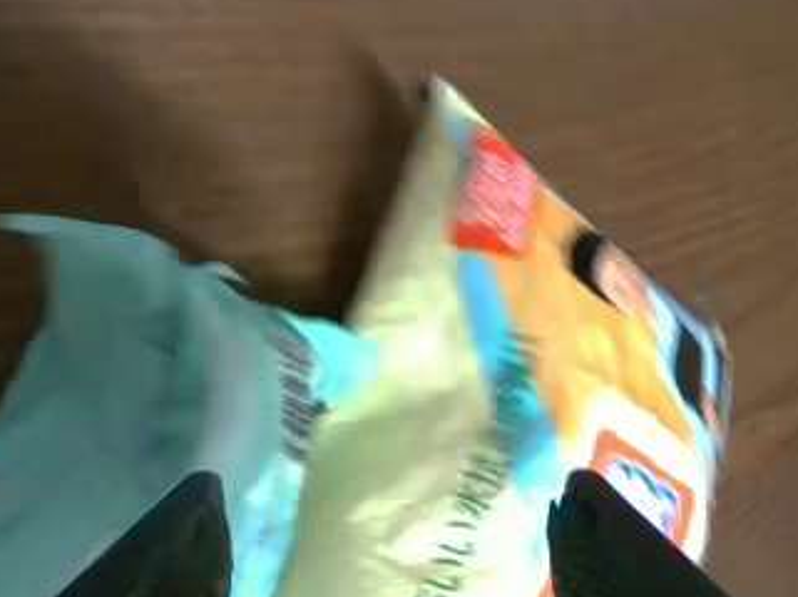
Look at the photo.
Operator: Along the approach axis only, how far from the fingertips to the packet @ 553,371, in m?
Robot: 0.057 m
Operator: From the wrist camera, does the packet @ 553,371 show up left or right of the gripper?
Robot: right
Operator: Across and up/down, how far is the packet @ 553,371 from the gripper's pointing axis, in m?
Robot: right: 0.033 m, down: 0.020 m
